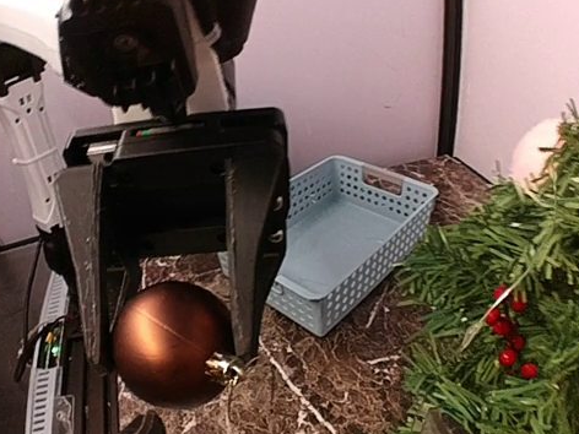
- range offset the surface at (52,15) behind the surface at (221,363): 13.5 centimetres
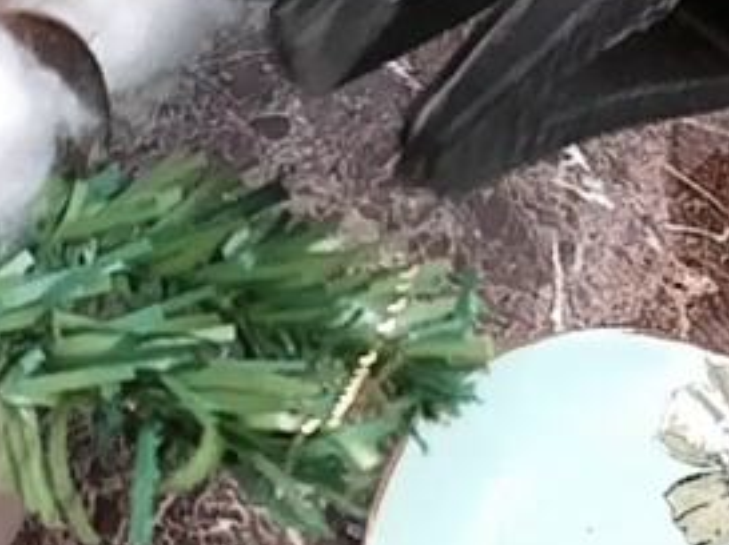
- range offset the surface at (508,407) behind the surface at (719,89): 15.4 centimetres
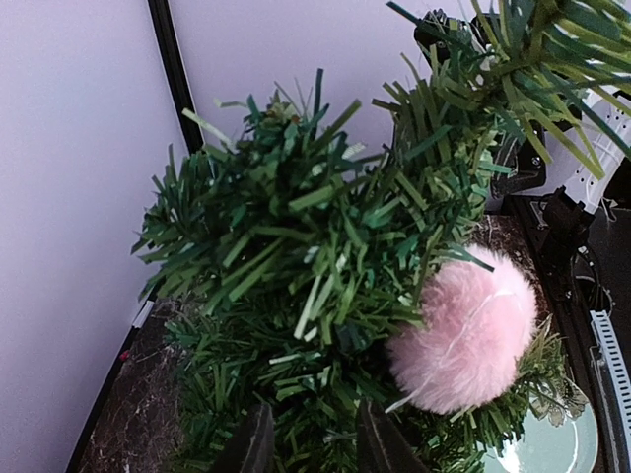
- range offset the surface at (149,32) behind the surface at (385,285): 45.1 centimetres
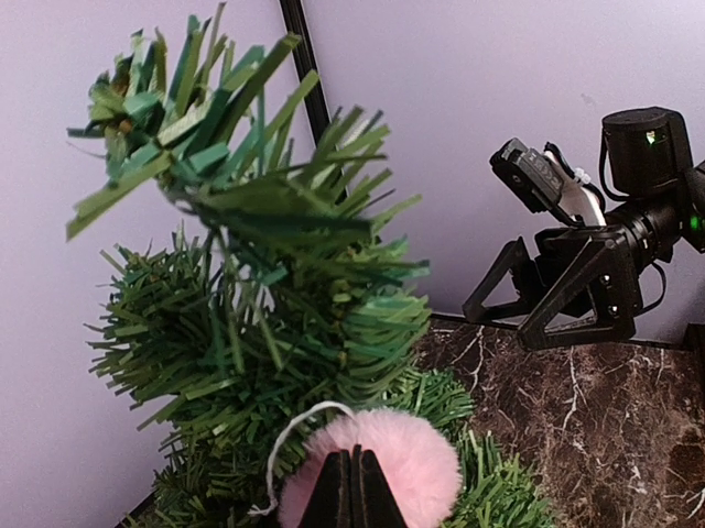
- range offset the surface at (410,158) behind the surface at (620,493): 38.1 centimetres
